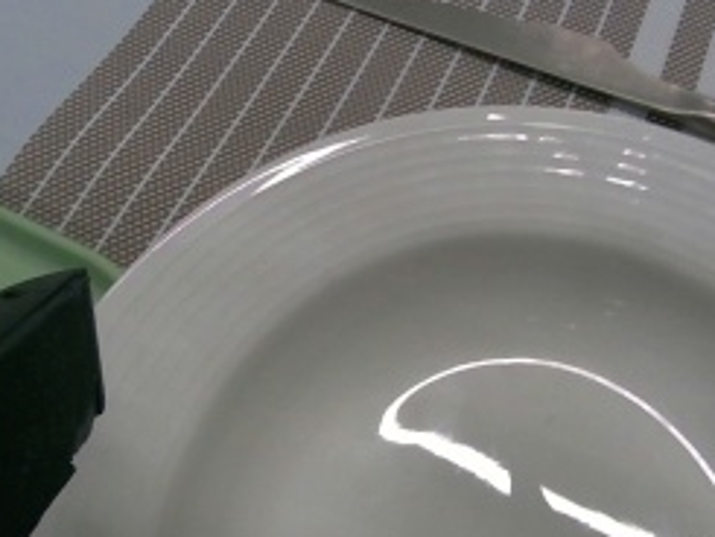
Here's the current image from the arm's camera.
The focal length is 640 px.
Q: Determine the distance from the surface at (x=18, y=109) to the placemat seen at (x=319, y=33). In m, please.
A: 0.096m
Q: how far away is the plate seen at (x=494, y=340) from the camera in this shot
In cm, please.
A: 15.5cm
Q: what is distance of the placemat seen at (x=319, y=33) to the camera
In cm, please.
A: 20.5cm
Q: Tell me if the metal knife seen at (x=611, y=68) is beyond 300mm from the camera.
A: No
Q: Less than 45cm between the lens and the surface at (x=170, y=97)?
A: Yes
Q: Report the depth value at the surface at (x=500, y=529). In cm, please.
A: 14.1cm
